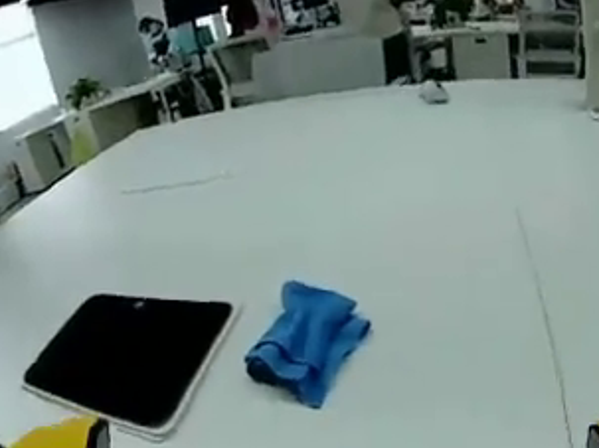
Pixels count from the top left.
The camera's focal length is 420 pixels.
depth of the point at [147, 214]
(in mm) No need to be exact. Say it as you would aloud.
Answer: six hundred eighty-five millimetres
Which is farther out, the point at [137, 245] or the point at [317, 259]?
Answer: the point at [137, 245]
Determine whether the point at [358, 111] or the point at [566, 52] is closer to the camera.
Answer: the point at [358, 111]
